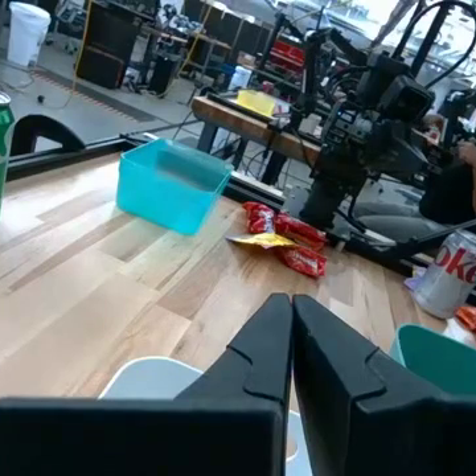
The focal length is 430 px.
Question: Relative to the gripper, where exactly is the teal bin seen at (462,369): left/right, above/below, ahead/behind?
Answer: It needs 6.9 inches to the right, 7.2 inches down and 8.8 inches forward.

